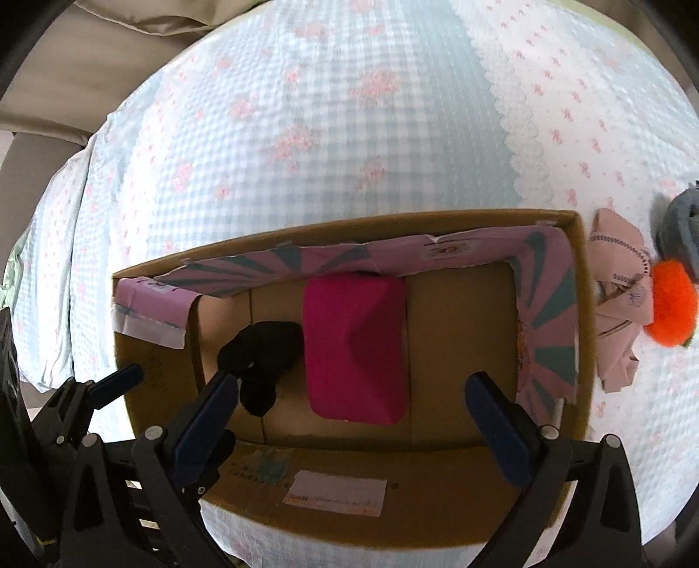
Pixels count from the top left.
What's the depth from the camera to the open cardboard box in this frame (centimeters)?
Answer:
14.6 cm
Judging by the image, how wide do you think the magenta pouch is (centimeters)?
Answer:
6.5 cm
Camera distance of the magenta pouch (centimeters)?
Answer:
15.9 cm
